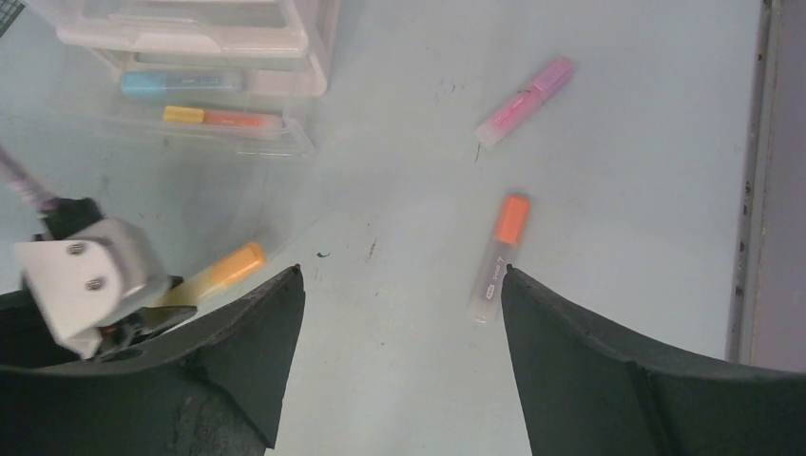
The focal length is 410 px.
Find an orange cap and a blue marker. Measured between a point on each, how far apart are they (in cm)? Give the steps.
Orange cap: pixel (513, 216), depth ≈ 36.7 cm
Blue marker: pixel (141, 83), depth ≈ 40.2 cm
Gap across the image ≈ 38.3 cm
Depth gap = 40.2 − 36.7 = 3.5 cm
Distance = √(gap across the image² + depth gap²) = √(38.3² + 3.5²) = 38.5 cm
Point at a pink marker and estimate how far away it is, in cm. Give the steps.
Location: (529, 97)
Opposite edges: (480, 142), (570, 62)
Size in the image = √((570 − 480)² + (142 − 62)²) = 120 px
Actual size ≈ 11.9 cm
Depth = focal length × actual size ÷ size in the image = 410 × 11.9 ÷ 120 = 40.7 cm
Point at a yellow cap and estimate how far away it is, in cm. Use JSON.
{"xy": [180, 114], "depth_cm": 39.6}
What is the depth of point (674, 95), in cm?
39.9
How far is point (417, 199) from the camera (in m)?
0.389
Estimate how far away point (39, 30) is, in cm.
45.6
